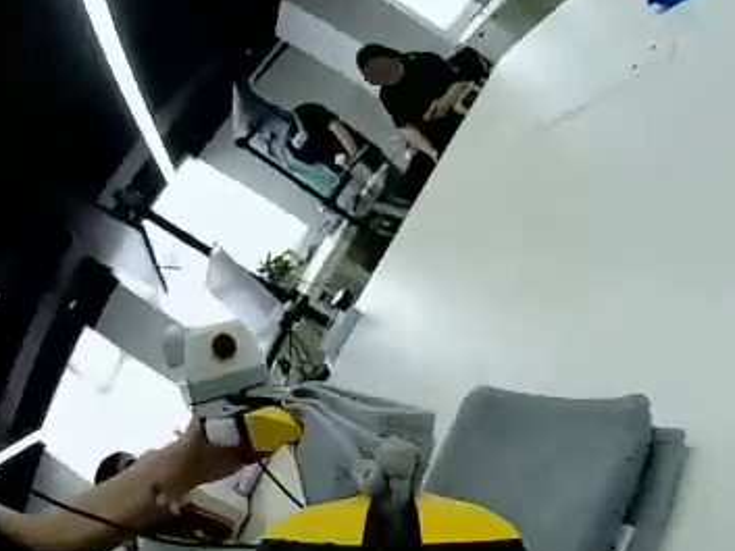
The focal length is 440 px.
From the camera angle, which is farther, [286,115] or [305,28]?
[305,28]

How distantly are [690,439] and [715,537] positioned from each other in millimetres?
52

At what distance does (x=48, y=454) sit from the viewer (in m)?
3.91

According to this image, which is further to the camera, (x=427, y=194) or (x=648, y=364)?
(x=427, y=194)

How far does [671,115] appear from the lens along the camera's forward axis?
290 mm

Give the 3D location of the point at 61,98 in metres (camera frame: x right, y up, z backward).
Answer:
(-2.167, 1.284, -2.387)

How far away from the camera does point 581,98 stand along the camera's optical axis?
480 mm

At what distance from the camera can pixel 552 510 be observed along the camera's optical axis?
0.18 metres

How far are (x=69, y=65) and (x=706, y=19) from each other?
328.6 centimetres

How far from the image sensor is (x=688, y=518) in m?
0.13

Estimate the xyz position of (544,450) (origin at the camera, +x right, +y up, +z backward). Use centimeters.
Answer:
(9.8, -9.6, -21.6)

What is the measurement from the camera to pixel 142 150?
3915 mm

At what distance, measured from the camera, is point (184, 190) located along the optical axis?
15.487ft

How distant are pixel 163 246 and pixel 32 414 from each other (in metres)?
2.58

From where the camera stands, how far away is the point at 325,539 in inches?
3.18

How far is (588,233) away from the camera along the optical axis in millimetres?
329

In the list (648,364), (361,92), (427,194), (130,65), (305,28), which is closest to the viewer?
(648,364)

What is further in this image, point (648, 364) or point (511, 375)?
point (511, 375)

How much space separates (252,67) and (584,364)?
556.6 cm

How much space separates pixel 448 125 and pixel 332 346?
1.69 m

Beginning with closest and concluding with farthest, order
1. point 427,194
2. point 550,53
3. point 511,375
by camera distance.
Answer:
1. point 511,375
2. point 550,53
3. point 427,194

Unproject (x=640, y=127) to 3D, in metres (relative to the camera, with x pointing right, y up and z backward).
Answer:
(0.244, 0.138, -0.328)

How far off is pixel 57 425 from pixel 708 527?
5672 millimetres
